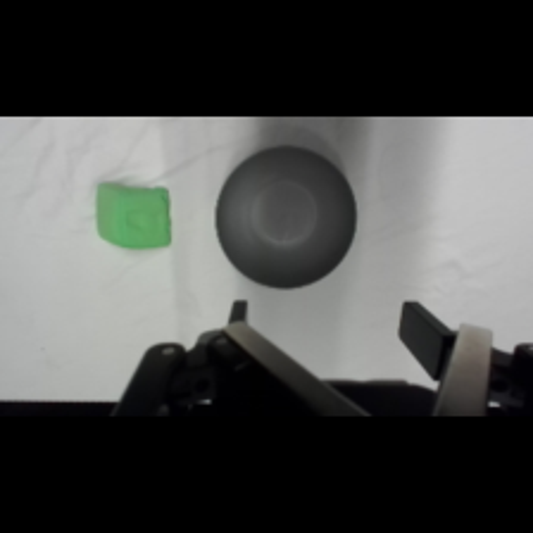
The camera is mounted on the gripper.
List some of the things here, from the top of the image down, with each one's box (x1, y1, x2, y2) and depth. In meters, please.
dark gray bowl: [217, 148, 357, 288]; 0.415 m
green block: [98, 183, 171, 250]; 0.377 m

